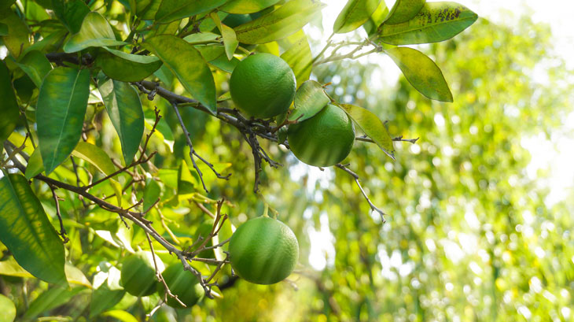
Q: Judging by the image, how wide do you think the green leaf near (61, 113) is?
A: 38 millimeters
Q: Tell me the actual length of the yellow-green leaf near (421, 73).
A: 75 millimeters
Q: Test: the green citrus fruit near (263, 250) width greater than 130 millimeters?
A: No
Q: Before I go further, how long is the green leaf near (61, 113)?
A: 84 millimeters
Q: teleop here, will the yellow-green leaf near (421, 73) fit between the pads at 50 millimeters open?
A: Yes
